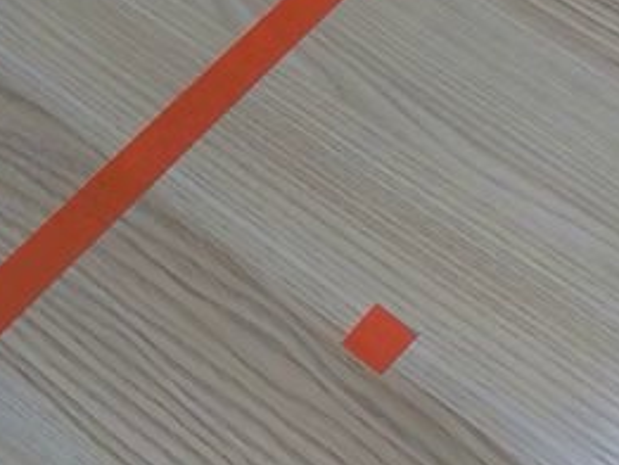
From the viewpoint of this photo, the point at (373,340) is 0.332 meters away.
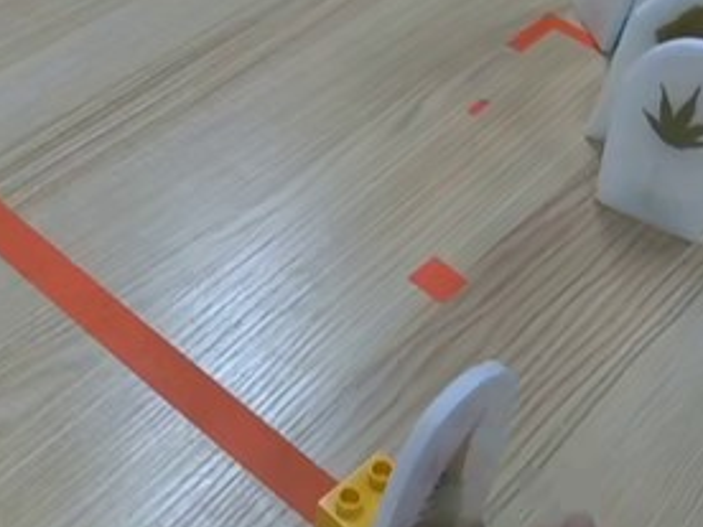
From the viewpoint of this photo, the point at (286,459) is 0.369 meters away.
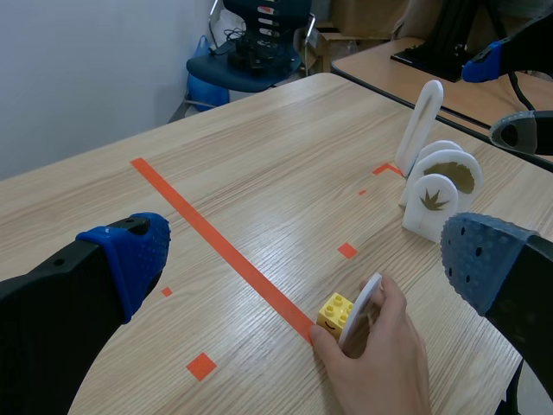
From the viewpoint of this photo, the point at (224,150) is 0.558 meters away.
